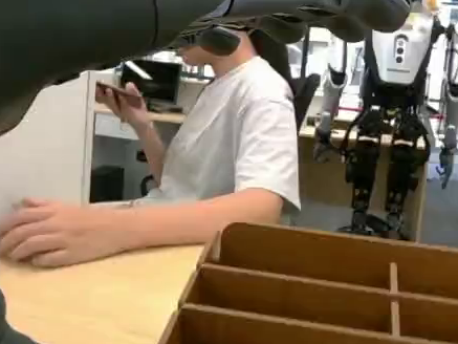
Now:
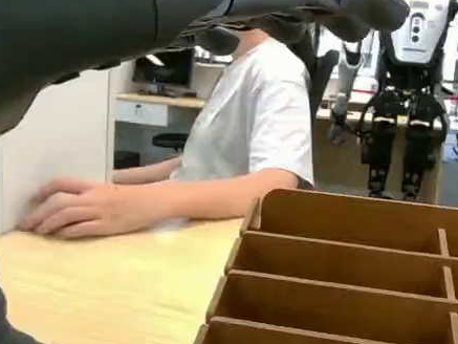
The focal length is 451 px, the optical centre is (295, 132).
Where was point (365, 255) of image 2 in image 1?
[316, 290]
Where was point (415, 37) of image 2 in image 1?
[399, 58]
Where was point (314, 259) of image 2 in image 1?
[268, 293]
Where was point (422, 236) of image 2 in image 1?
[375, 270]
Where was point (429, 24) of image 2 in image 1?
[412, 45]
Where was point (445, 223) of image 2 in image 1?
[397, 259]
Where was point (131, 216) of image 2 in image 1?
[104, 238]
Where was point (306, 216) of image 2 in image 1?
[264, 249]
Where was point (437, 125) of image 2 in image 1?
[420, 144]
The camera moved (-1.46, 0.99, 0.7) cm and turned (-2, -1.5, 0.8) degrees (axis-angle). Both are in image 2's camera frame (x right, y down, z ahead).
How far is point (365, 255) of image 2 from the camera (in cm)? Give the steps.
In image 1: (316, 290)
Lens distortion: small
With the camera's turn undone = (316, 290) rotated by (2, 1.5, -0.8) degrees = (330, 272)
Disparity in x = 330 - 365 = -35 px
Pixels from centre = 330 - 295 = 35 px
Depth = (focal length · move right - pixels from centre · move ahead) / disparity = (451 · (-1.46) - 35 · 0.7) / (-35) = (-658.46 - 24.5) / (-35) = -682.96 / (-35) = 19.5 cm
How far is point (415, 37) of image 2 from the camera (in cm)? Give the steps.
In image 1: (399, 58)
Lens distortion: small
With the camera's turn undone = (399, 58) rotated by (2, 1.5, -0.8) degrees = (411, 40)
Disparity in x = 411 - 415 = -4 px, too small to triangulate
Estimated depth ≈ 176.8 cm
